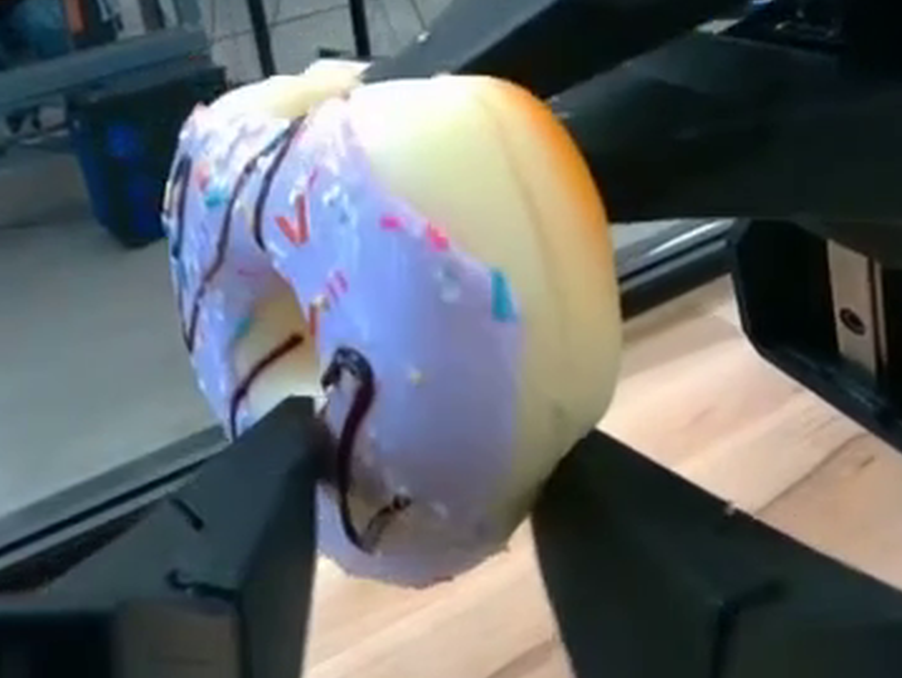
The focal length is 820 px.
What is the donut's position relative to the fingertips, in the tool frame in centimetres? 0.6 cm to the left; 2.7 cm up; 1.4 cm back.
